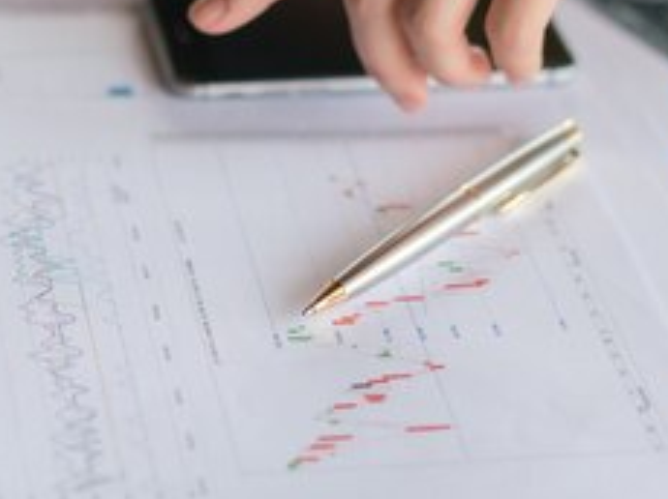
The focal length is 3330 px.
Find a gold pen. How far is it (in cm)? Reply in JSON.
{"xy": [460, 213], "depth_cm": 98.9}
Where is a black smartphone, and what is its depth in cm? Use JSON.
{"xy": [286, 47], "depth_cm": 105.4}
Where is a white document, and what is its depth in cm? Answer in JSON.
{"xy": [120, 73], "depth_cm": 105.0}
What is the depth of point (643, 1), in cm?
110.5
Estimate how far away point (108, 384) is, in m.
0.925
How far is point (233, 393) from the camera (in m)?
0.926
